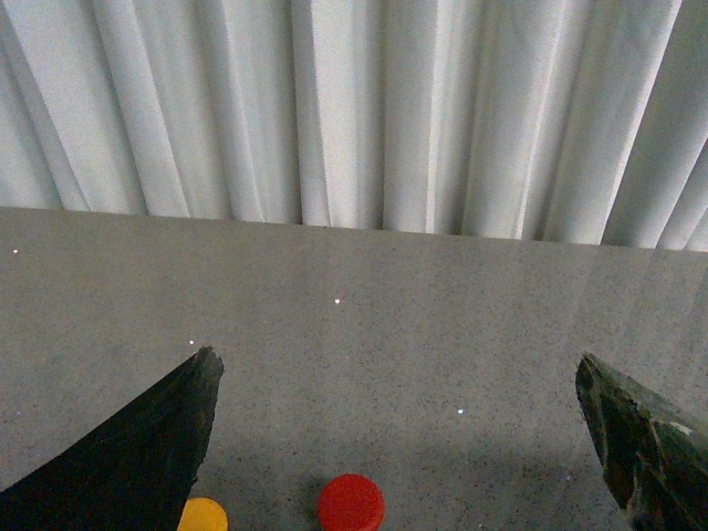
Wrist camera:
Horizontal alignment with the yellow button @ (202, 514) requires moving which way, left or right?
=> left
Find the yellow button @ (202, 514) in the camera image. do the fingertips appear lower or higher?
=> higher
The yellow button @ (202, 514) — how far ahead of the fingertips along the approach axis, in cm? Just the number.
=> 6.6
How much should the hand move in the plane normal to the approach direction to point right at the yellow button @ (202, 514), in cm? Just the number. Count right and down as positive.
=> (-9.3, 17.0)
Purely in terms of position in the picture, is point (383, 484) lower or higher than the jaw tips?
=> lower
